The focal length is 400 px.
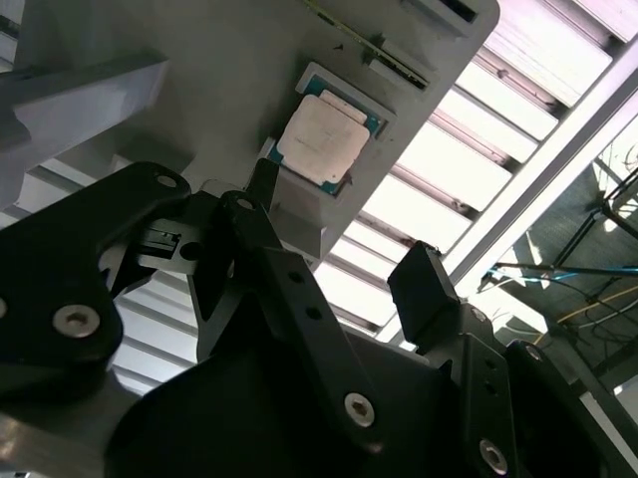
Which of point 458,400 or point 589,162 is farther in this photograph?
point 589,162

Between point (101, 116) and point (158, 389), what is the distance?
0.149 meters

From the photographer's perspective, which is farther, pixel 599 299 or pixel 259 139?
pixel 599 299

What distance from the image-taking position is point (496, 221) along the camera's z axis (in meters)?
0.270

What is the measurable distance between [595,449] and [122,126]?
10.27 inches

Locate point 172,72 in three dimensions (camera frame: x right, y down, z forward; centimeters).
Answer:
(-8.2, -9.3, 22.2)

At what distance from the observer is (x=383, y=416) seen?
6.5 centimetres

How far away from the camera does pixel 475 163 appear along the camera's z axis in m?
0.251

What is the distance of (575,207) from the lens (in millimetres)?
1162

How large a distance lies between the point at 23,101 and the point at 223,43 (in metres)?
0.122

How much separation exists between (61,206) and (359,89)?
0.178m

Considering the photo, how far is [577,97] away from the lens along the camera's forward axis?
0.230m

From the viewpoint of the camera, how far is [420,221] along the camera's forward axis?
0.892ft

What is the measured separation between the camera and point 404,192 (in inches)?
10.29

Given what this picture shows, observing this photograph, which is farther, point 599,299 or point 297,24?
point 599,299

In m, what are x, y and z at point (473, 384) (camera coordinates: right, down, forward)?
(0.033, 0.032, 0.083)

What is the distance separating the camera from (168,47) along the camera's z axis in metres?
0.216

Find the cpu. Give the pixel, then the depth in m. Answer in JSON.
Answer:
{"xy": [321, 142], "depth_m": 0.224}
